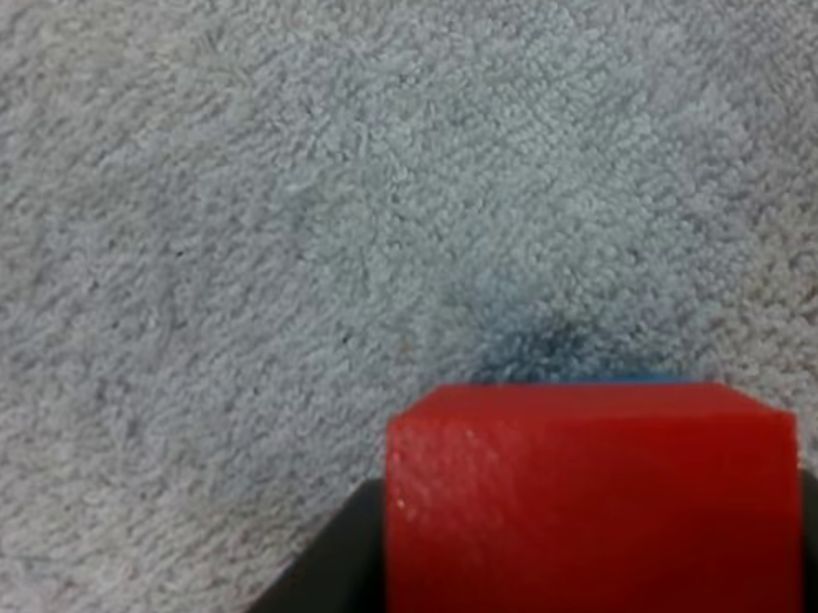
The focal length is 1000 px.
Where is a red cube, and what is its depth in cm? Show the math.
Location: (574, 513)
Opposite edges: (386, 512), (799, 512)
Size in pixels = 799 - 386 = 413 px
Actual size ≈ 3.9 cm
Depth = focal length × actual size / size in pixels = 1000 × 3.9 / 413 = 9.4 cm
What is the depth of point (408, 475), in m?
0.096
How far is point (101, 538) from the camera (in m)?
0.178
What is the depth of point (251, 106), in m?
0.188
